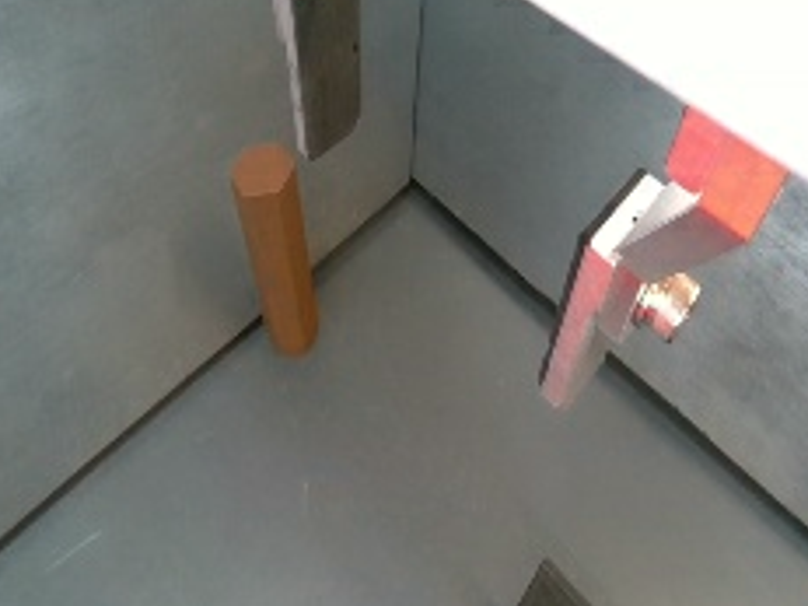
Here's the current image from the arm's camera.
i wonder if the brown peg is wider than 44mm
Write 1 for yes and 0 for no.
0

